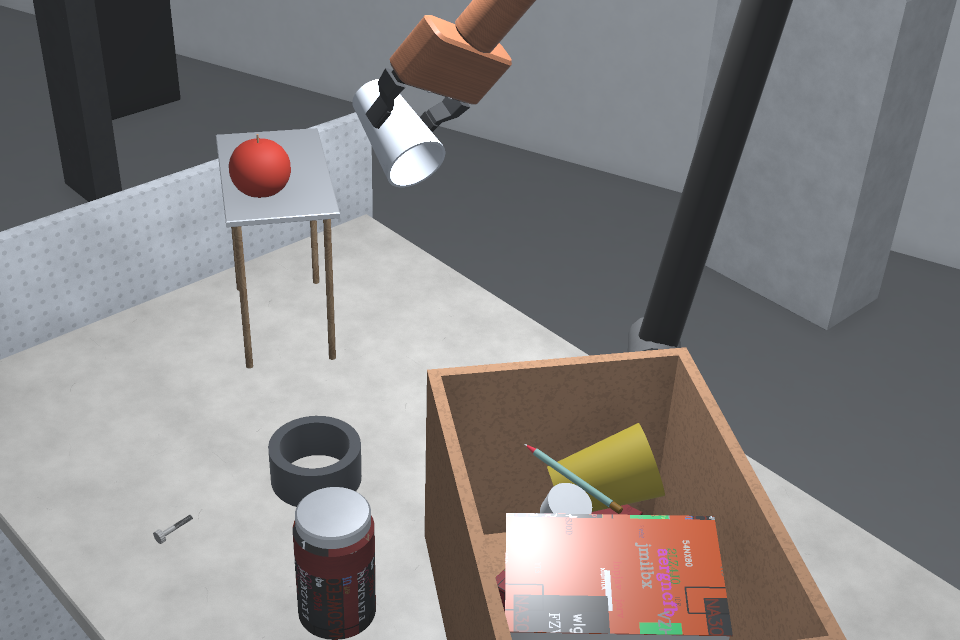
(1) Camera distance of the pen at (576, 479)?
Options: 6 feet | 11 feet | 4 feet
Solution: 4 feet
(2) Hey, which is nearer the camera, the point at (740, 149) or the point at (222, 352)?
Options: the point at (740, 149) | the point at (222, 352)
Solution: the point at (740, 149)
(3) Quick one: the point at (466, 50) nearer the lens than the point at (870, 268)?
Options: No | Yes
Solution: Yes
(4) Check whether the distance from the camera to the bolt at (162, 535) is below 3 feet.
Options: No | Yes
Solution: No
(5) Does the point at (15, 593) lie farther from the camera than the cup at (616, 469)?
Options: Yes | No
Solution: Yes
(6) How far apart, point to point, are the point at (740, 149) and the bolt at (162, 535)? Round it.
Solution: 2 feet.
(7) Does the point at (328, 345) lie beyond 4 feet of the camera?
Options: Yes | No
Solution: Yes
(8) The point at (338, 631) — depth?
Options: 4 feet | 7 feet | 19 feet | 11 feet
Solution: 4 feet
